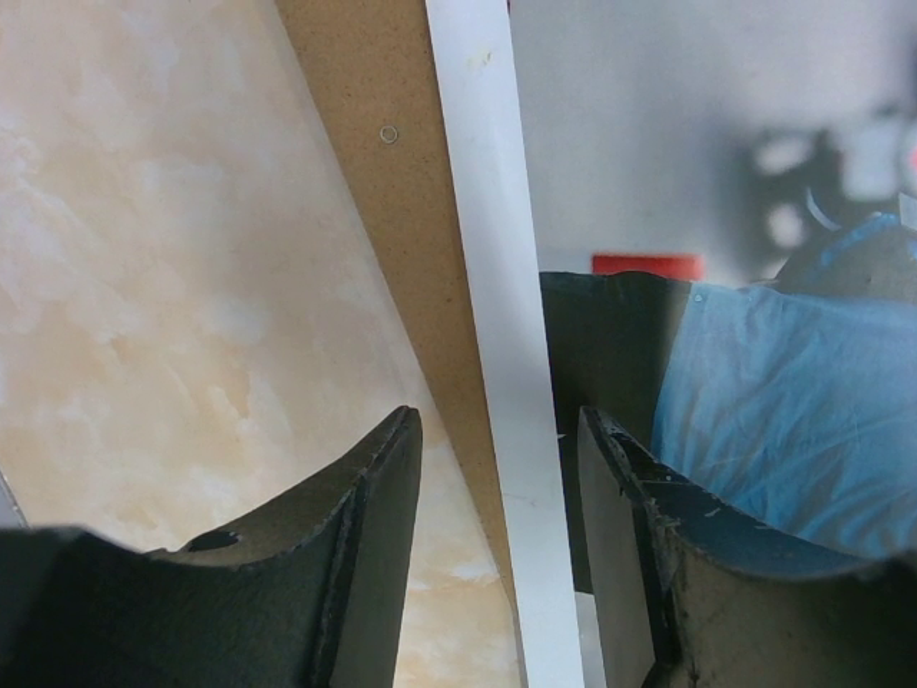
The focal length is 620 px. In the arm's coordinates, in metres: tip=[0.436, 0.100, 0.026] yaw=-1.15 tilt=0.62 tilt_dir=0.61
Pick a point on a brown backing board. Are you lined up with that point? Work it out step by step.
Brown backing board: at (360, 42)
Where the gripper would land if it went straight down: (502, 413)
Error right in the picture ≈ -0.030 m
Error up in the picture ≈ 0.086 m
Picture right, in the arm's axes = (cos(yaw), sin(yaw)) = (cos(-1.15), sin(-1.15)) = (0.408, -0.913)
Picture up, in the arm's axes = (-sin(yaw), cos(yaw)) = (0.913, 0.408)
Move = error right · picture right + error up · picture up = -0.030 · (0.408, -0.913) + 0.086 · (0.913, 0.408) = (0.066, 0.062) m
New position = tip + move = (0.436, 0.100) + (0.066, 0.062) = (0.502, 0.162) m
Distance to move = √(0.066² + 0.062²) = 0.091 m
Lined up (within 0.02 m)? 0.091 ≥ 0.02, so no
